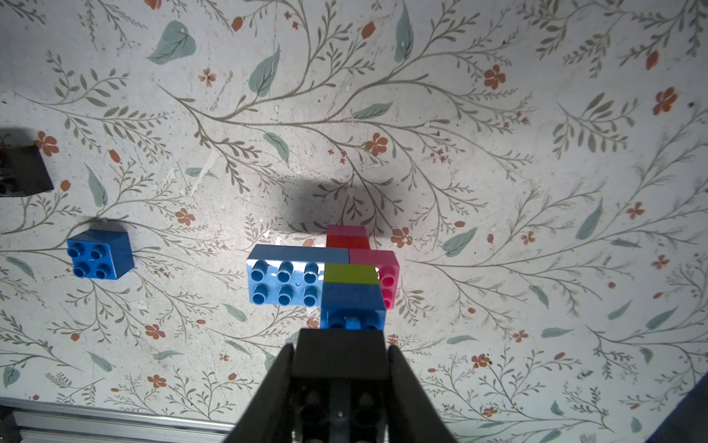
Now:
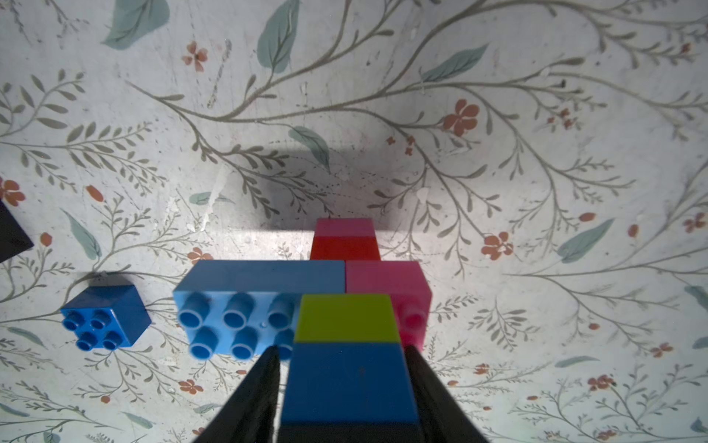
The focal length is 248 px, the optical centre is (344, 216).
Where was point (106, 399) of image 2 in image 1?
[76, 336]
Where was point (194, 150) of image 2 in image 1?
[195, 136]
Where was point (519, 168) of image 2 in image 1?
[414, 183]
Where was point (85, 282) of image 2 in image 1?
[87, 225]
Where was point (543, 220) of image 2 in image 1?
[431, 222]
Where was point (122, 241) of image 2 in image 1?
[126, 195]
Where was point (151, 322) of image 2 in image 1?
[133, 267]
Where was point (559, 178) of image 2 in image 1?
[440, 194]
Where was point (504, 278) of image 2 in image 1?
[407, 263]
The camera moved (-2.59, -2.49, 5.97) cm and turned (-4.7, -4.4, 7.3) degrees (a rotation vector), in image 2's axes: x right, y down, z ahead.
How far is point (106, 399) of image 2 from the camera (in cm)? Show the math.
In image 1: (76, 336)
Lens distortion: small, but non-square pixels can throw off triangulation
Depth: about 20.9 cm
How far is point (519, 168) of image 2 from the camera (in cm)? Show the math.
In image 1: (414, 183)
Lens distortion: small
Without the rotation = (414, 183) rotated by (4.7, 4.4, -7.3) degrees = (430, 151)
Parallax in x = 430 - 519 = -89 px
Pixels from centre = 430 - 344 = 86 px
Depth = (focal length * move right - pixels from centre * move ahead) / parallax = (248 * (-2.59) - 86 * 5.97) / (-89) = (-642.32 - 513.42) / (-89) = -1155.74 / (-89) = 13.0 cm
